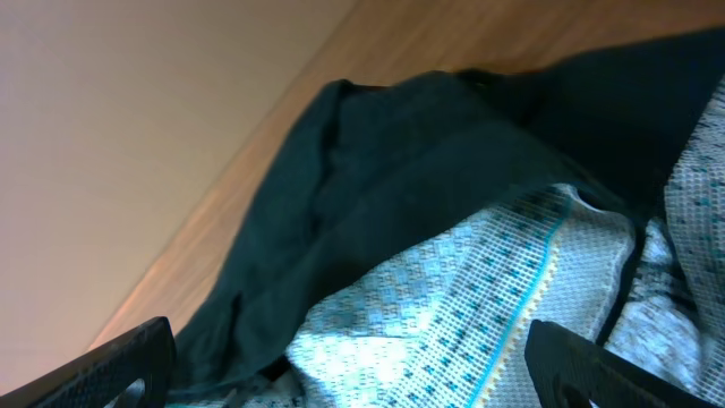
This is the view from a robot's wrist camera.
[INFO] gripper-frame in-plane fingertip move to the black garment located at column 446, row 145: Right 1.1 inches, then up 1.5 inches
